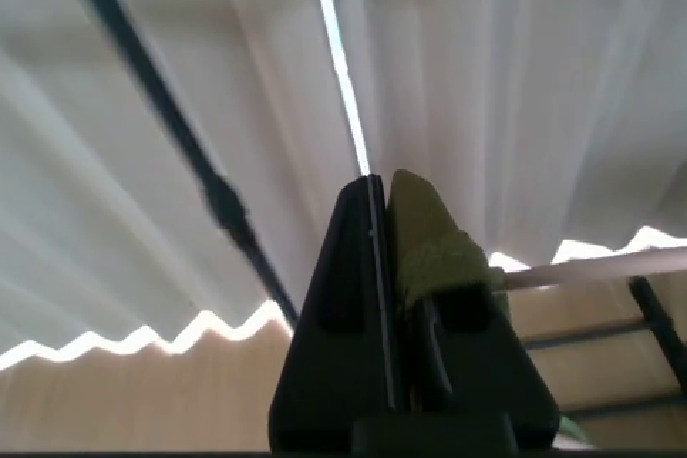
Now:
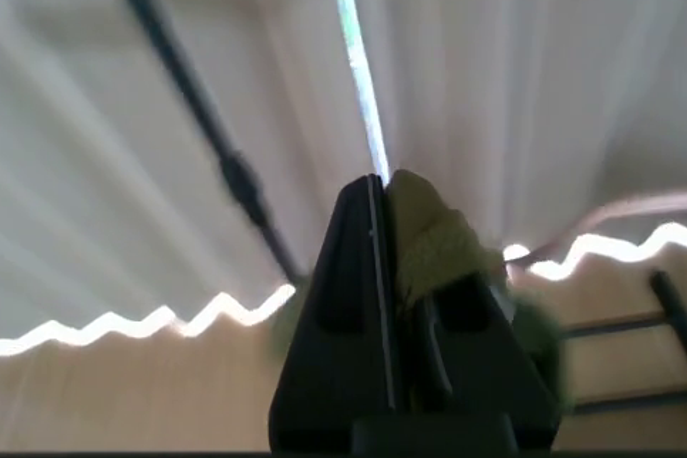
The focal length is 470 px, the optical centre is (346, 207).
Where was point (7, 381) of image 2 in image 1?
out of view
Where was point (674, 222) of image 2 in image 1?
[654, 226]
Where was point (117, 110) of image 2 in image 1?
[97, 128]
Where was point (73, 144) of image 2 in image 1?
[51, 162]
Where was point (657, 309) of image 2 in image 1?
[637, 314]
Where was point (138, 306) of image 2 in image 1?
[119, 326]
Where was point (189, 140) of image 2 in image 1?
[171, 156]
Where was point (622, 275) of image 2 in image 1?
[603, 281]
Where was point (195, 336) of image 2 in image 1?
[182, 353]
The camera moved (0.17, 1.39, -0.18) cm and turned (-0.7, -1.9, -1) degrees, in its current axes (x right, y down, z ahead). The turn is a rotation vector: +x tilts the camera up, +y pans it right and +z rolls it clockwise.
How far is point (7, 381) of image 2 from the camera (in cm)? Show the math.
Match in image 1: out of view, so can't triangulate
Depth ≈ 130.2 cm
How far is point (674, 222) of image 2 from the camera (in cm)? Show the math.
Match in image 1: (654, 226)
Lens distortion: small
With the camera's turn undone = (654, 226) rotated by (0.7, 1.9, 1) degrees = (676, 226)
Disparity in y = 226 - 222 = 4 px, too small to triangulate
Depth ≈ 105.5 cm
